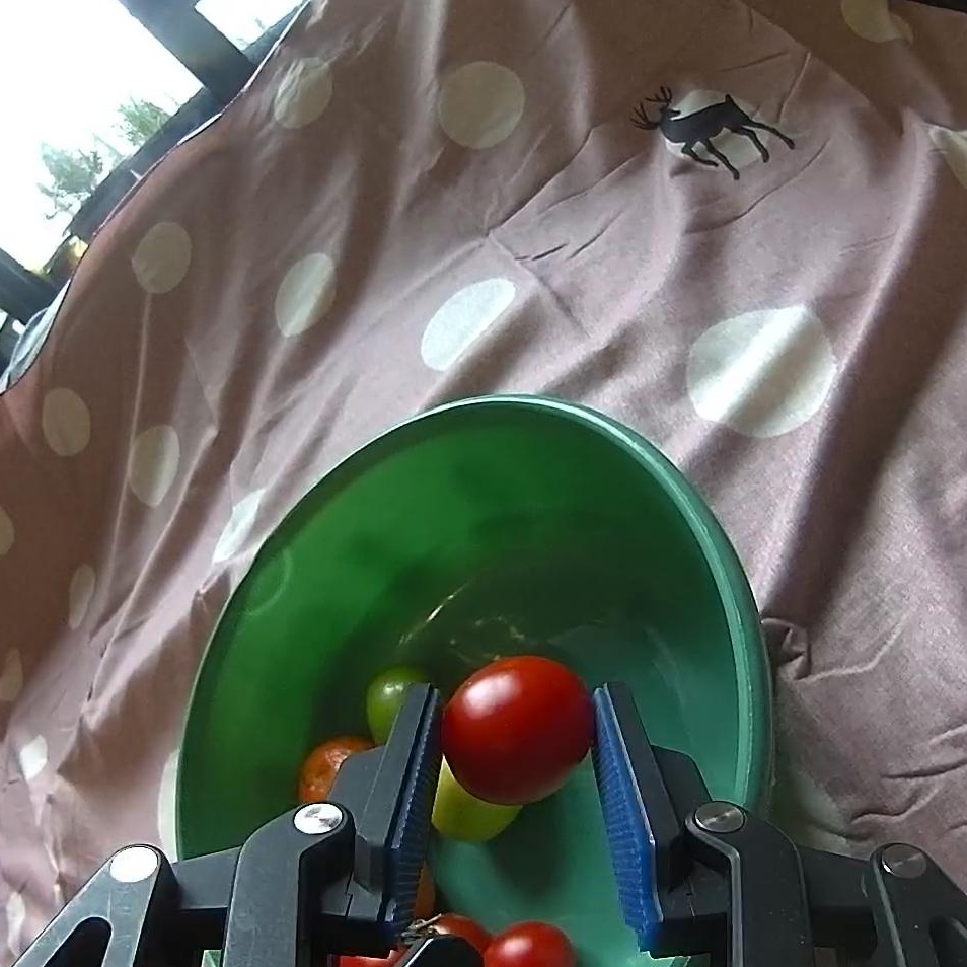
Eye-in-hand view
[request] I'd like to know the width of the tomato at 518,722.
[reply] about 3 centimetres
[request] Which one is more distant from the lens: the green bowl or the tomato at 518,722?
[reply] the green bowl
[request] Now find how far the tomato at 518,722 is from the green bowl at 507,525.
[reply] about 13 centimetres
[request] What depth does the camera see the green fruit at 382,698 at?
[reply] about 22 centimetres
